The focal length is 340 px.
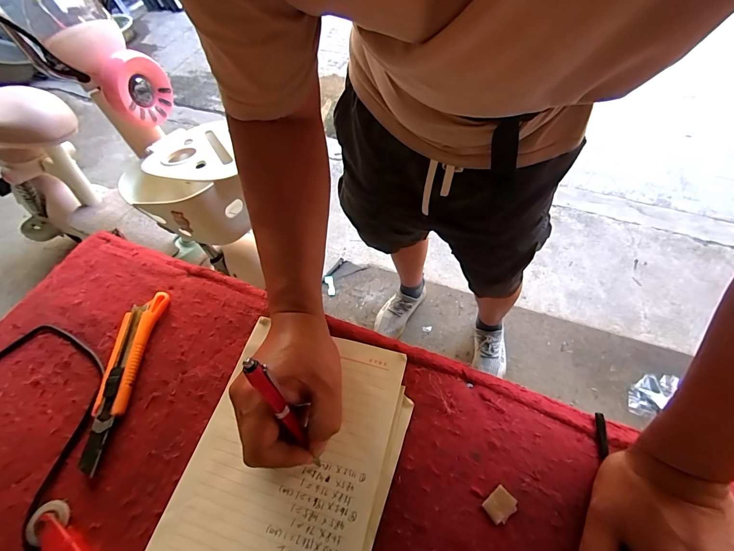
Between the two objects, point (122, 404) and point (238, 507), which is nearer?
point (238, 507)

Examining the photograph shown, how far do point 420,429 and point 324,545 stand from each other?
126mm

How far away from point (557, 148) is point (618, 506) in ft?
1.522

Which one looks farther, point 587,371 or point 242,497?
point 587,371

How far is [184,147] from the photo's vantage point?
2.752ft

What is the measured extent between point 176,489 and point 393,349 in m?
0.242

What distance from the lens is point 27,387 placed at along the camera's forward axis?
371 mm

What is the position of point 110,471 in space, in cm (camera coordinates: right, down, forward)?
(-24.7, 18.8, 32.3)

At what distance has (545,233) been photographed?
2.314 ft

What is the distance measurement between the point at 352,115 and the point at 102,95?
24.18 inches

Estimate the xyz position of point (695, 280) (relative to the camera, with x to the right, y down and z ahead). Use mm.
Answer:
(1267, 20, 1297)

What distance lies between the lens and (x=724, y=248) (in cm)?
136.3

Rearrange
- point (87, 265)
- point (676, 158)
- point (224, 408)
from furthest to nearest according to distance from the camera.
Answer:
point (676, 158) → point (87, 265) → point (224, 408)

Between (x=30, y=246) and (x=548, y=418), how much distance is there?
2.275 meters

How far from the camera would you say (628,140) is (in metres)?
1.791

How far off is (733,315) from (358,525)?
12.91 inches

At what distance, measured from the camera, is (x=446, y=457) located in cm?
31.7

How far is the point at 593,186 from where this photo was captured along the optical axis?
65.66 inches

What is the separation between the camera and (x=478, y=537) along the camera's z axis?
28.4 centimetres

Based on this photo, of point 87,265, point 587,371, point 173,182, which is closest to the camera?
point 87,265

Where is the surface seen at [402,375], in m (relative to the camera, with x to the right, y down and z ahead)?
(0.037, 0.104, 0.350)

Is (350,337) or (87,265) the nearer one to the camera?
(350,337)

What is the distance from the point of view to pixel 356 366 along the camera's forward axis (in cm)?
35.7
